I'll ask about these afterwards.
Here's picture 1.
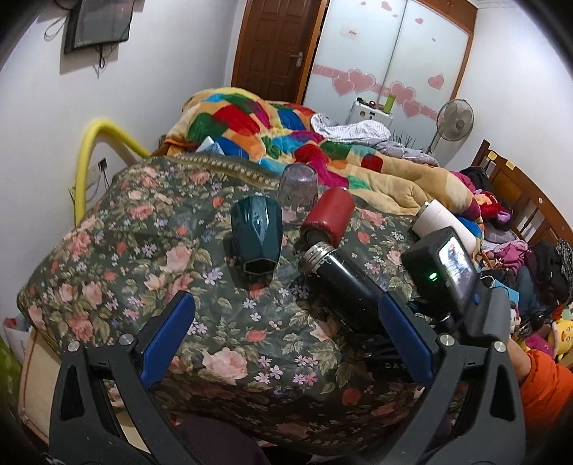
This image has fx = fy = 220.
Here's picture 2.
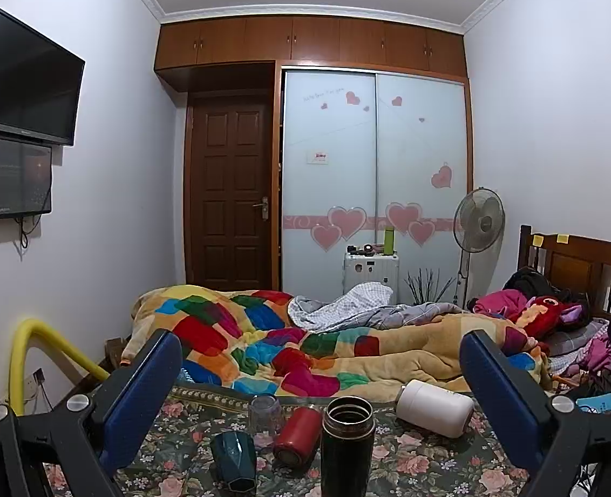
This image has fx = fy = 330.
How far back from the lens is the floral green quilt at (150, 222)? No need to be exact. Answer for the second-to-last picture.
~0.3 metres
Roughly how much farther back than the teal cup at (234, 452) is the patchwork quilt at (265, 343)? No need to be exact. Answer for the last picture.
~0.7 metres
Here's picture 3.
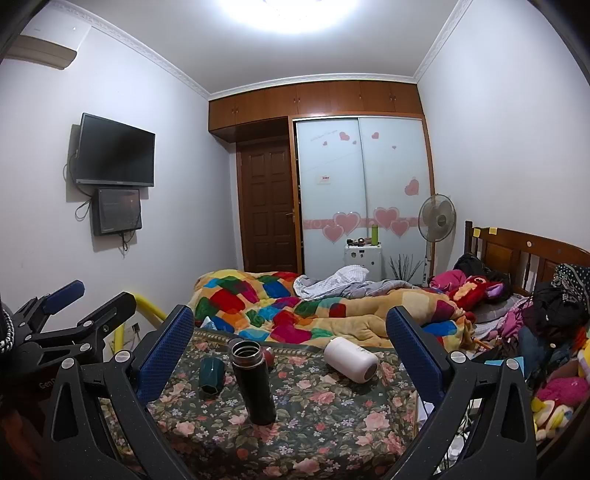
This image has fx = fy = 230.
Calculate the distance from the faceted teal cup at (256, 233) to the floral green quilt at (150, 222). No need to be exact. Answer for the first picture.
~0.2 metres
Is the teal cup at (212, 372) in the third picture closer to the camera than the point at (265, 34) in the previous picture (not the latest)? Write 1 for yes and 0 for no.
1
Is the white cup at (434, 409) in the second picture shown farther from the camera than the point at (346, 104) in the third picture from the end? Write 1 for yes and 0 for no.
0
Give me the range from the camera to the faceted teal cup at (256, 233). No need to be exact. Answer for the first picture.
~0.3 metres
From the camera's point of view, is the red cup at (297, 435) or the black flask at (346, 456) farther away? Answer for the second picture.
the red cup
